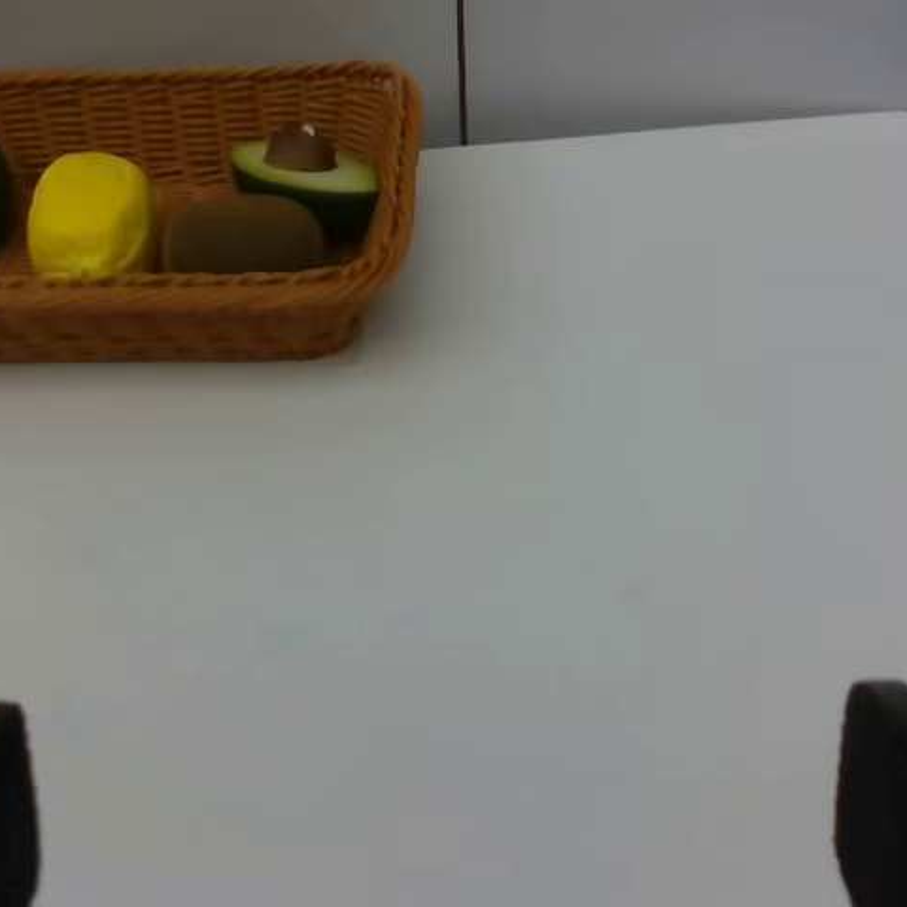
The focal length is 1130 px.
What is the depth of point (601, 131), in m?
0.713
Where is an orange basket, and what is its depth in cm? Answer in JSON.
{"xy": [178, 121], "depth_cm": 64.9}
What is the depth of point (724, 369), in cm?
53.6
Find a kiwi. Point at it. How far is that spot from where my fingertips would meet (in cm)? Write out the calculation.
Where the fingertips would meet: pixel (439, 753), depth ≈ 12.0 cm
Kiwi: pixel (237, 235), depth ≈ 54.3 cm
Ahead = object depth − fingertip depth = 54.3 − 12.0 = 42.3 cm
Right of the fingertips ≈ -8.0 cm
Down from the fingertips ≈ -13.9 cm
Straight-line distance = √(ahead² + right² + down²) = √(42.3² + (-8.0)² + (-13.9)²) = 45.2 cm
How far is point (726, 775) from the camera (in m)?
0.402
